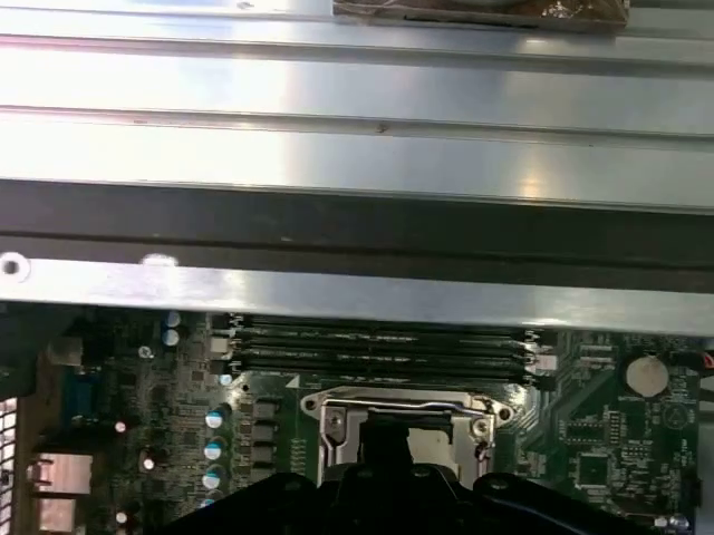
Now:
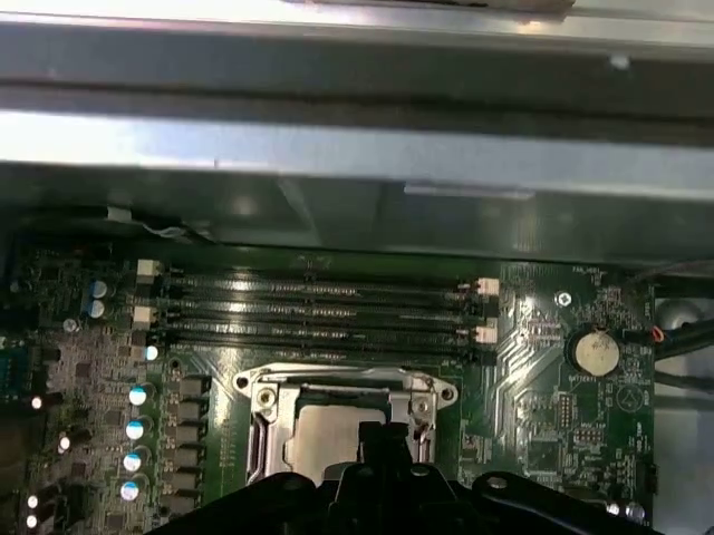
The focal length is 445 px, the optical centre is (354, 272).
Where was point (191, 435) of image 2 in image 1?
[265, 454]
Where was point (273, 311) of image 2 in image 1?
[339, 337]
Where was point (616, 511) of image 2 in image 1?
[663, 521]
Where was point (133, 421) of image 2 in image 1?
[210, 443]
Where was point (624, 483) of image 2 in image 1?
[669, 495]
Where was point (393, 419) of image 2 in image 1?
[454, 439]
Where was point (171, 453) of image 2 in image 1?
[245, 470]
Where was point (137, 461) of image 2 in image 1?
[217, 480]
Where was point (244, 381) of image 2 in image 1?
[312, 404]
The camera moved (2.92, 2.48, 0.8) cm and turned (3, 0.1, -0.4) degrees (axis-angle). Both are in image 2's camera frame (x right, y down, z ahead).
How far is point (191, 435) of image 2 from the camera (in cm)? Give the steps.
Same point in image 1: (265, 454)
Lens distortion: small
With the camera's turn undone = (265, 454) rotated by (-3, -0.1, 0.4) degrees = (261, 481)
Parallax in x = 261 - 191 = 70 px
Pixels from centre = 261 - 354 = -93 px
Depth = (focal length * move right - pixels from centre * move ahead) / parallax = (445 * 2.92 - (-93) * 0.8) / 70 = (1299.4 - (-74.4)) / 70 = 1373.8 / 70 = 19.6 cm
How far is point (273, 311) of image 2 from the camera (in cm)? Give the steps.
Same point in image 1: (339, 337)
Lens distortion: small
With the camera's turn undone = (339, 337) rotated by (-3, -0.1, 0.4) degrees = (338, 361)
Parallax in x = 338 - 273 = 65 px
Pixels from centre = 338 - 354 = -16 px
Depth = (focal length * move right - pixels from centre * move ahead) / parallax = (445 * 2.92 - (-16) * 0.8) / 65 = (1299.4 - (-12.8)) / 65 = 1312.2 / 65 = 20.2 cm
